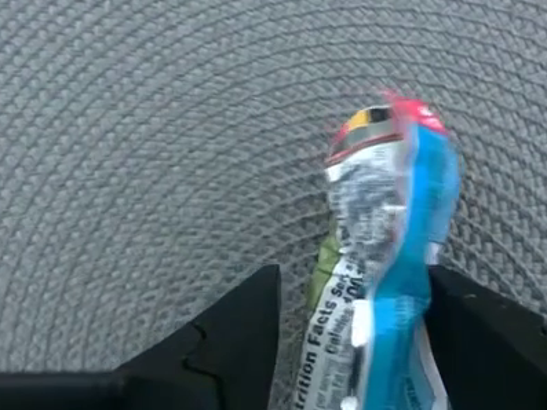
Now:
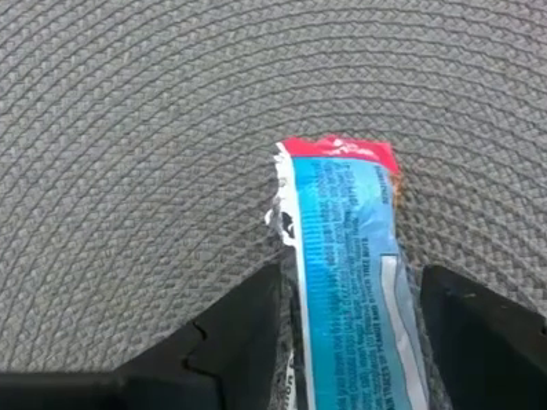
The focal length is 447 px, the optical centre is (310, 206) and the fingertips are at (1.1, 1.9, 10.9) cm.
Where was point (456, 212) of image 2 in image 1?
[460, 161]
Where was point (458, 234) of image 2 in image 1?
[461, 184]
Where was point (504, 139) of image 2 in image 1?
[510, 82]
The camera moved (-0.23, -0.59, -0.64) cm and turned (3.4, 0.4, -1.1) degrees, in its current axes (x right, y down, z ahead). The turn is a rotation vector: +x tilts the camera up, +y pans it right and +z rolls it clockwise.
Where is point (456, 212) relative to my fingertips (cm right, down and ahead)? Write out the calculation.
Same point in image 1: (460, 161)
Lens distortion: small
Corrected for the turn = (460, 161) rotated by (-3.4, -0.4, 1.1) degrees = (457, 191)
Disparity in y = 191 - 212 = -21 px
Pixels from centre = 191 - 206 = -15 px
Depth = (focal length * move down - pixels from centre * move ahead) / disparity = (447 * (-0.59) - (-15) * (-0.64)) / (-21) = (-263.73 - 9.6) / (-21) = -273.33 / (-21) = 13.0 cm
Right of the camera = (x - centre x) * depth / focal length = (456 - 310) * 13.0 / 447 = 4.2 cm
Down from the camera = (y - centre y) * depth / focal length = (212 - 206) * 13.0 / 447 = 0.2 cm
Offset = (right, down, depth) - fingertips = (4.2, 0.2, 13.0) - (1.1, 1.9, 10.9) = (3.1, -1.7, 2.1) cm
Is that point where the fingertips would close? no
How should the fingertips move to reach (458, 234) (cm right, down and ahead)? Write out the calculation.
Same point in image 1: (461, 184)
Lens distortion: small
Corrected for the turn = (461, 184) rotated by (-3.4, -0.4, 1.1) degrees = (458, 213)
Disparity in y = 213 - 234 = -21 px
Pixels from centre = 213 - 206 = 7 px
Depth = (focal length * move down - pixels from centre * move ahead) / disparity = (447 * (-0.59) - 7 * (-0.64)) / (-21) = (-263.73 - (-4.48)) / (-21) = -259.25 / (-21) = 12.3 cm
Right of the camera = (x - centre x) * depth / focal length = (458 - 310) * 12.3 / 447 = 4.1 cm
Down from the camera = (y - centre y) * depth / focal length = (234 - 206) * 12.3 / 447 = 0.8 cm
Offset = (right, down, depth) - fingertips = (4.1, 0.8, 12.3) - (1.1, 1.9, 10.9) = (3.0, -1.1, 1.4) cm
Is that point where the fingertips would close? no
